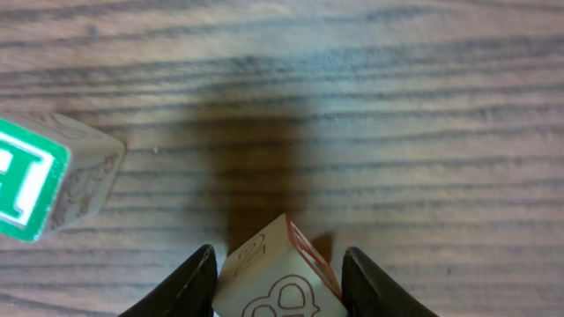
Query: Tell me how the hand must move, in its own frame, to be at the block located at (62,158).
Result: Left: 5.9 centimeters, up: 3.9 centimeters, back: 0.2 centimeters
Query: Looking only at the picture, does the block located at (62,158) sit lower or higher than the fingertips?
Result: Higher
